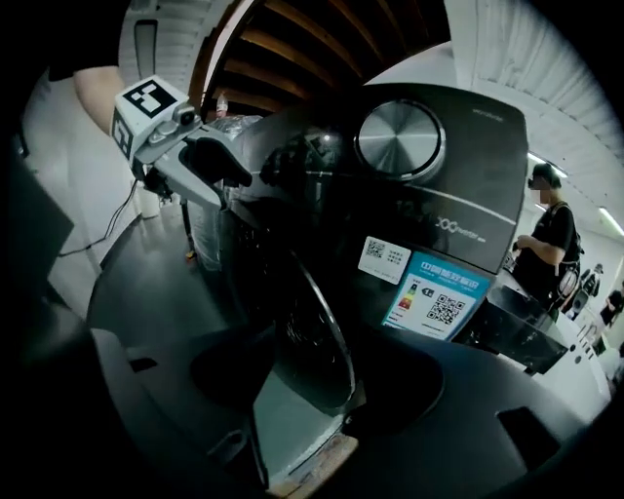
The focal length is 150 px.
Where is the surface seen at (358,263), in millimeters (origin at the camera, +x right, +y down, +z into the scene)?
(43, 13, 143)

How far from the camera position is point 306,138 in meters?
0.143

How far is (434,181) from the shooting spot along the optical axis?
80 mm

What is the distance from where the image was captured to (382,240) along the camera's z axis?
119mm

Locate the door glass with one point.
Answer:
(312, 332)

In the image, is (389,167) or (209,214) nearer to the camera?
(389,167)

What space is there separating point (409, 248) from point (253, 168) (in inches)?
10.11

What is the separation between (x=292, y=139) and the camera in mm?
156

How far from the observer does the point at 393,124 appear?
0.272 feet

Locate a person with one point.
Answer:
(551, 235)

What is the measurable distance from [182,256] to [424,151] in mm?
1799

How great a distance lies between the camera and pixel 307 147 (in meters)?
0.145

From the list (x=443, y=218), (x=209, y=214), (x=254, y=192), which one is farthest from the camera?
(x=209, y=214)

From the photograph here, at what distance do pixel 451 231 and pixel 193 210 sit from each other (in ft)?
3.728

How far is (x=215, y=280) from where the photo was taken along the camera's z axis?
88.9 cm

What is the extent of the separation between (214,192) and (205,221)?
744 mm

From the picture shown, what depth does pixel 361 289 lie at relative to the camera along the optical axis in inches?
5.77

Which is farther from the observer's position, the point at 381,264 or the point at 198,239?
the point at 198,239

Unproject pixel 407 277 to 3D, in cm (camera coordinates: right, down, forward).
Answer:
(7.7, 2.3, 11.1)
